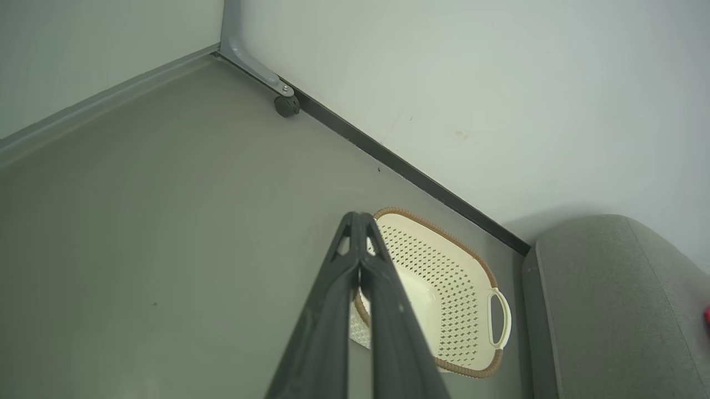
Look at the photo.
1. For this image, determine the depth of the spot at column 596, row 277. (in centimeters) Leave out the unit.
57.0
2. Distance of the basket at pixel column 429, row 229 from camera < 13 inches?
No
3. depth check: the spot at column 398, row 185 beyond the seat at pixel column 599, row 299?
Yes
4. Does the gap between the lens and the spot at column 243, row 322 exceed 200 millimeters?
Yes
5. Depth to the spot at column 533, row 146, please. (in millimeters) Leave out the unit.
644
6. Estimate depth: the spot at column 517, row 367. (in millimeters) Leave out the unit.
646
